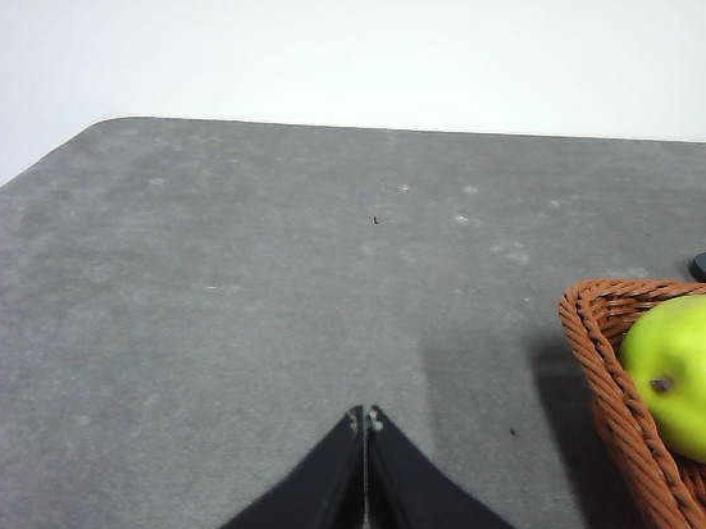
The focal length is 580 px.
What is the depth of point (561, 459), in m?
0.29
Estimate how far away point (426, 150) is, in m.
0.67
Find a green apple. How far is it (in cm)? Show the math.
Location: (693, 355)
Opposite edges: (692, 296), (692, 459)
Size in the image = 459 - 296 = 163 px
Physical size ~ 7.0 cm
Distance = focal length * physical size / size in the image = 580 * 7.0 / 163 = 24.9 cm
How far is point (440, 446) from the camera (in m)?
0.29
